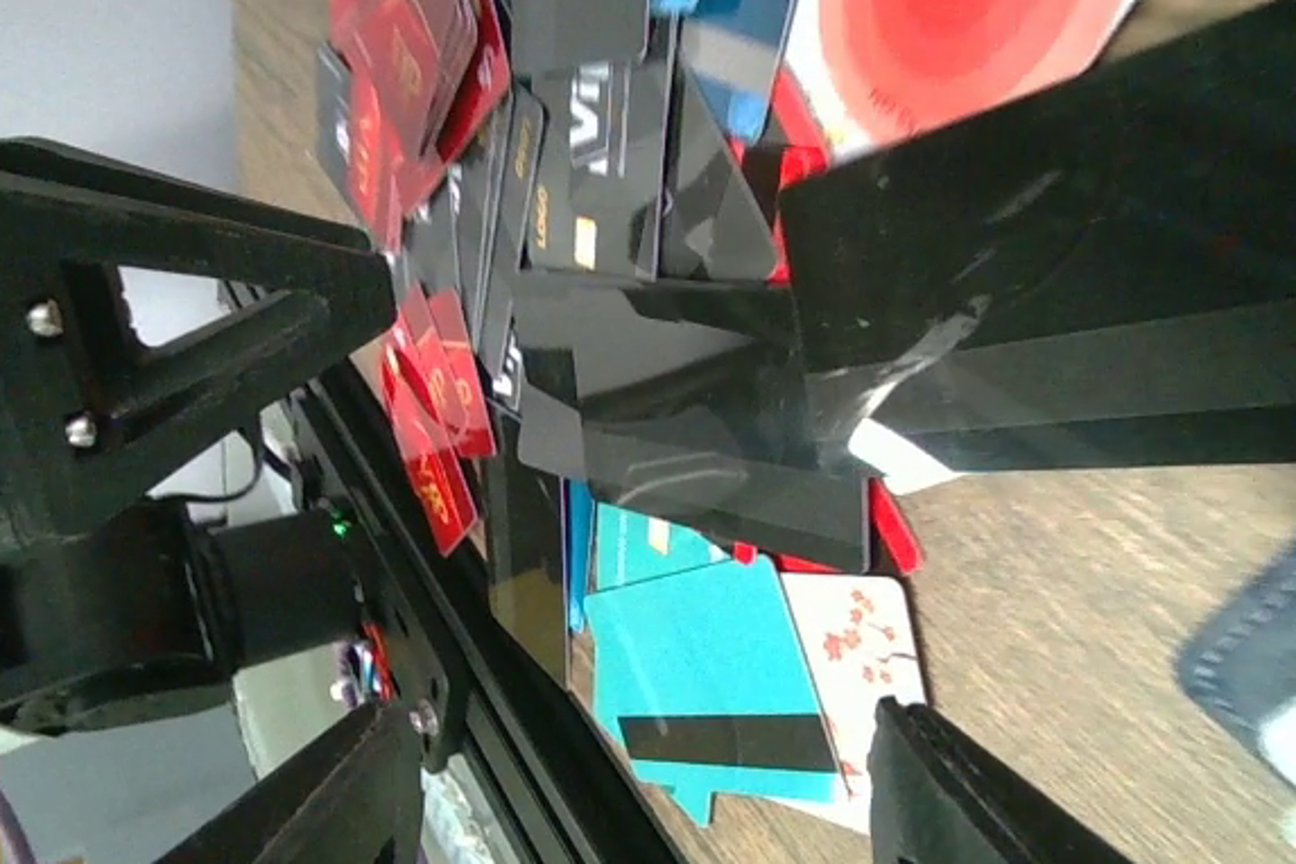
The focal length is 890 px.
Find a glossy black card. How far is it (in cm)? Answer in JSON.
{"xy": [1100, 272], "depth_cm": 12.1}
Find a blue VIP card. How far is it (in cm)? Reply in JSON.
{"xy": [709, 702], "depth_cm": 21.3}
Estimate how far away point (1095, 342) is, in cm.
12.3
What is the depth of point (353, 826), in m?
0.077
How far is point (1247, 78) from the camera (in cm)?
10.4
